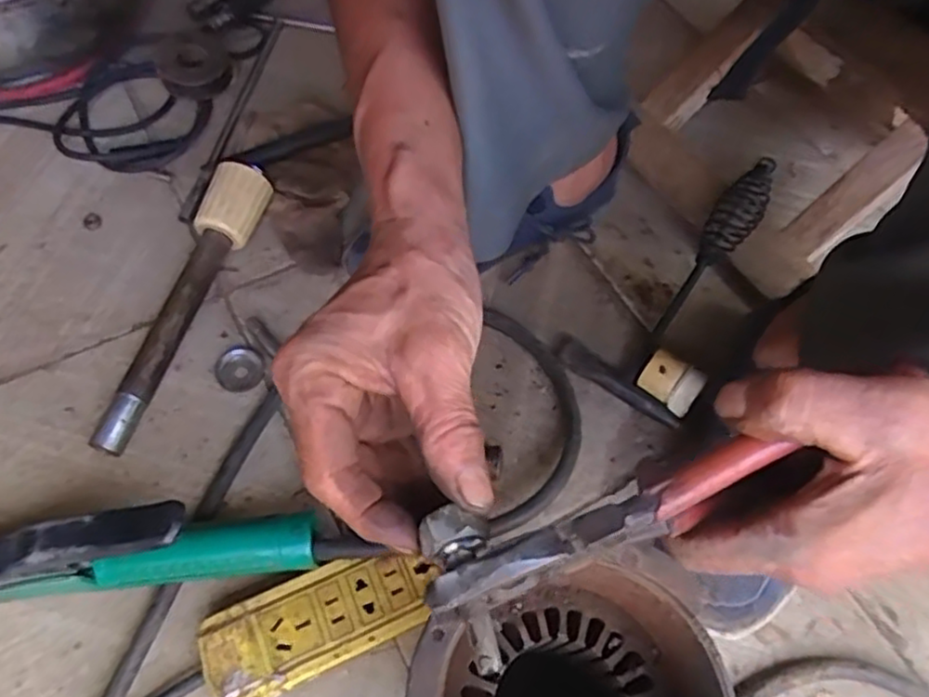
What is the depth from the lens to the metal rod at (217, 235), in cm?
54.4
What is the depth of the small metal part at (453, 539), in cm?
25.2
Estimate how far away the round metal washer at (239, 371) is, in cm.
53.8
